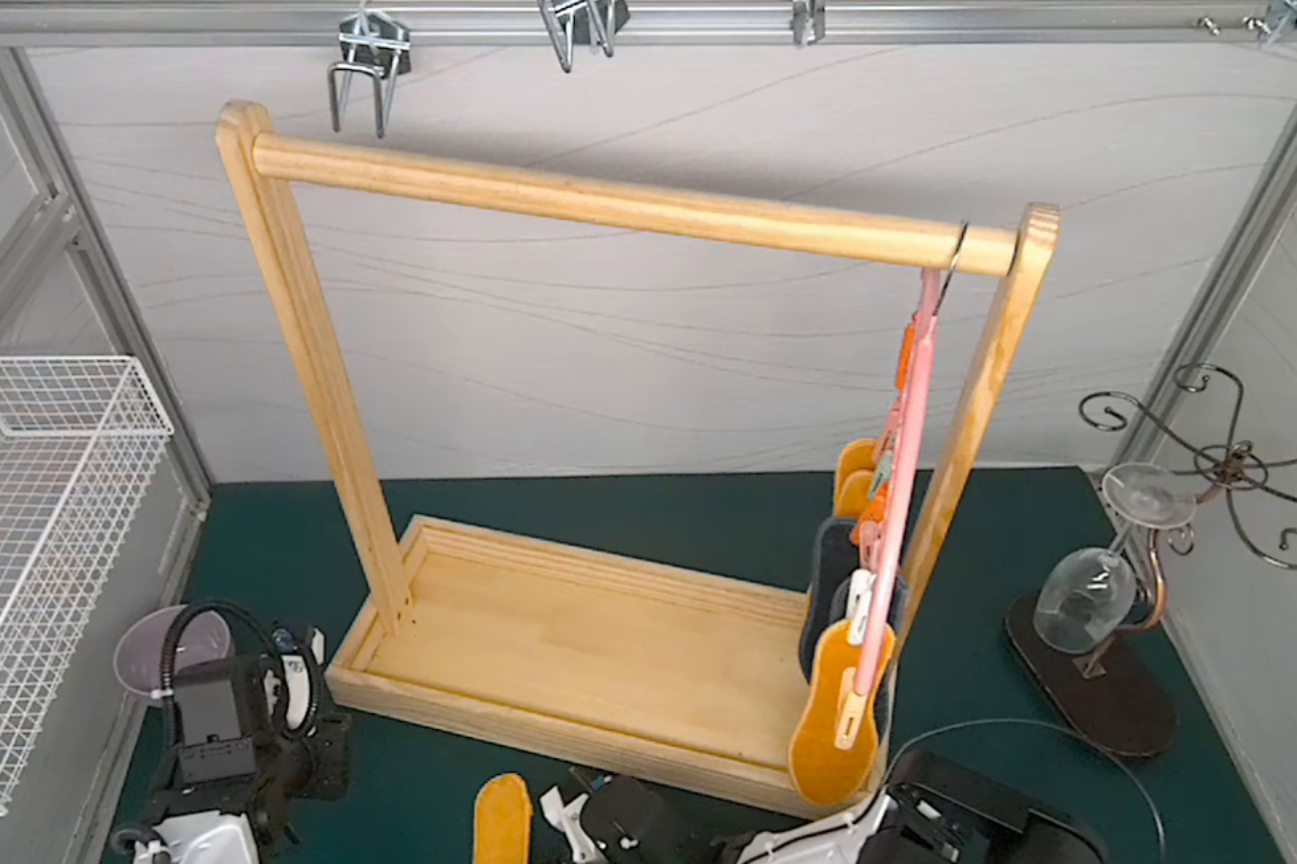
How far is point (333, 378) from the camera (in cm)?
82.1
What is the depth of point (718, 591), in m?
1.090
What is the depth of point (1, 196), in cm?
87.9
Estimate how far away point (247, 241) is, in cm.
70.1
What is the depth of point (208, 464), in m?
1.241
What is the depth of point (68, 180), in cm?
93.3
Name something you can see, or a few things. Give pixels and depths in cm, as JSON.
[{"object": "metal glass holder stand", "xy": [1125, 685], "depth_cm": 103.6}, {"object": "wine glass", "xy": [1087, 600], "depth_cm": 87.0}, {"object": "aluminium top rail", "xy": [1239, 13], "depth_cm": 81.3}]
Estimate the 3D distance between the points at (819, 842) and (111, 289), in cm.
90.5
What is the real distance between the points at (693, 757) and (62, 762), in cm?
61.9
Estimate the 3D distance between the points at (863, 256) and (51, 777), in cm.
87.7
